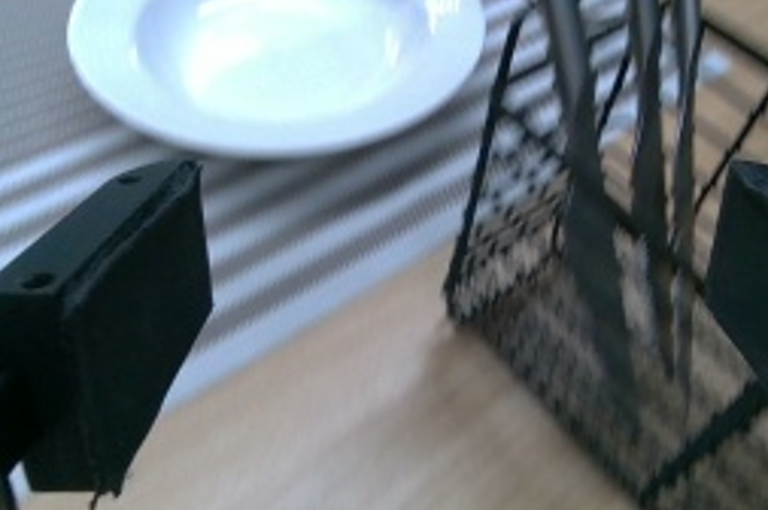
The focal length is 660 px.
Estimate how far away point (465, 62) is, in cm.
32.2
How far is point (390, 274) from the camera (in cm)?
28.2
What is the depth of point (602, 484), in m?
0.23
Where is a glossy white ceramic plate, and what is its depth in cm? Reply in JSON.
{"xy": [277, 25], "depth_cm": 37.7}
